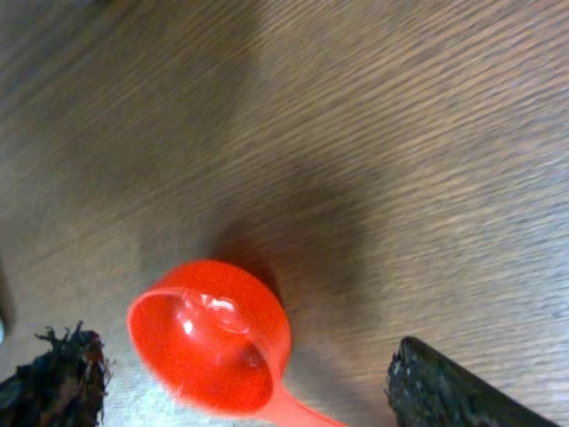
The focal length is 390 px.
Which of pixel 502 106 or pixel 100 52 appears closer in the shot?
pixel 502 106

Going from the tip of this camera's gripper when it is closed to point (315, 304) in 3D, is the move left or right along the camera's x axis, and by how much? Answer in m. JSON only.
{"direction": "right", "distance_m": 0.020}

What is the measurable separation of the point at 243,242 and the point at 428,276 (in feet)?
0.220

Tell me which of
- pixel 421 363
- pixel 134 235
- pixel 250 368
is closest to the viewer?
pixel 421 363

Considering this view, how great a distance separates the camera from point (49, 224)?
193mm

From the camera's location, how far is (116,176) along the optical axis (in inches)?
6.67

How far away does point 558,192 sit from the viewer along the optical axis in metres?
0.111

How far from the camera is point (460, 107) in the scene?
0.380 ft

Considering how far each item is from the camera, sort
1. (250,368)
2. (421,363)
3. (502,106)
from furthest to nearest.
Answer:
(250,368), (502,106), (421,363)

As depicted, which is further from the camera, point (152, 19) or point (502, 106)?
point (152, 19)

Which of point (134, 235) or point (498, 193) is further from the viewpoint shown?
point (134, 235)

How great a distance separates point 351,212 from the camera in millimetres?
133

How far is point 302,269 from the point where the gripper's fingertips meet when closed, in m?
0.053

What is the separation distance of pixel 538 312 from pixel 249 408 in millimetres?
98

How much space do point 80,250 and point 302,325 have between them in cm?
12.0

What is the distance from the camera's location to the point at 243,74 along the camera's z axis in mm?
138

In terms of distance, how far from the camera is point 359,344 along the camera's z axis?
14.1 centimetres

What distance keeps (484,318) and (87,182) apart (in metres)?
0.172

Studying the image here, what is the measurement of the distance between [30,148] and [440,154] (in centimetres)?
19.2

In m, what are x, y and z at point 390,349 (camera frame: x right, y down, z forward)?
(0.037, 0.047, 0.137)

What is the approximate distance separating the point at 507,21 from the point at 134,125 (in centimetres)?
13.6

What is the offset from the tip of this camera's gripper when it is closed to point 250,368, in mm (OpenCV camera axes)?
(-5, 24, 52)

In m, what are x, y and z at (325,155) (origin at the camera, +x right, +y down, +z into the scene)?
(0.014, -0.020, 0.133)

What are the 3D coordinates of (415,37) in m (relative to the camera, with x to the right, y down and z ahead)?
(0.038, -0.052, 0.116)

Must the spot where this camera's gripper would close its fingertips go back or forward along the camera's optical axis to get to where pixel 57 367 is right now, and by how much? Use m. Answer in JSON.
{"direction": "back", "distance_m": 0.025}

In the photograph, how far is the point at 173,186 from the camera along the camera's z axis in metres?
0.159

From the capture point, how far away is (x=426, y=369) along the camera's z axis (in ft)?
0.268
